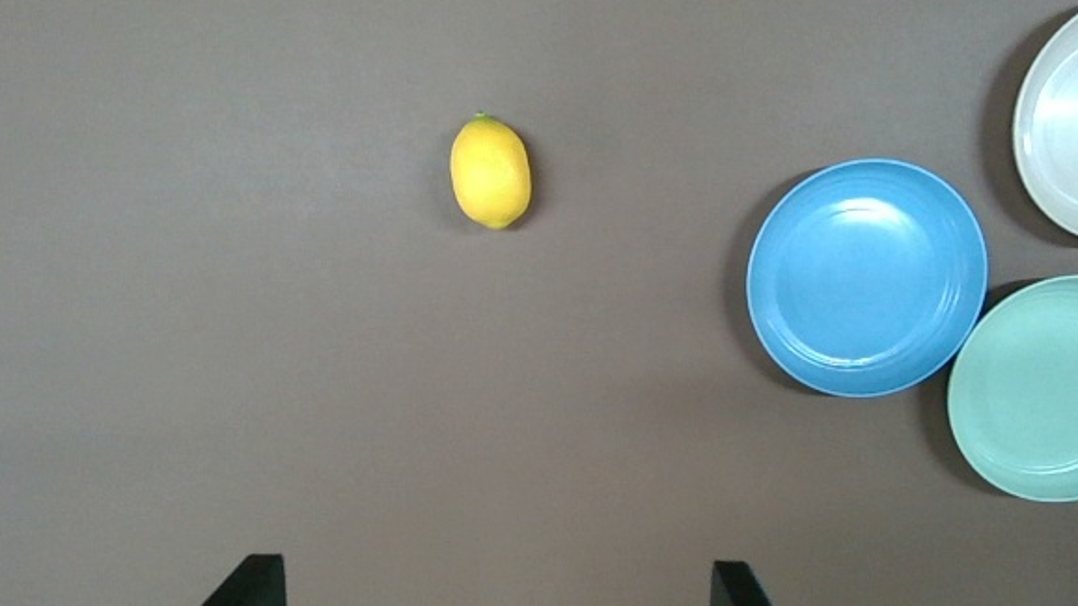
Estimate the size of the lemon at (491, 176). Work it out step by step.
Physical size: about 8.5 cm
Edges: (491, 118), (491, 228)
Size in pixels = 228 - 118 = 110 px
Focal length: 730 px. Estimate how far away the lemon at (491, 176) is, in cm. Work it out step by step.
Depth = focal length * physical size / size in pixels = 730 * 8.5 / 110 = 56.4 cm
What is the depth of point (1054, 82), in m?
0.575
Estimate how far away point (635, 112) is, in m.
0.598
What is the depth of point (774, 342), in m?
0.610
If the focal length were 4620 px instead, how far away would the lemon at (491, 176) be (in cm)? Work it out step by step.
Depth = focal length * physical size / size in pixels = 4620 * 8.5 / 110 = 357.0 cm
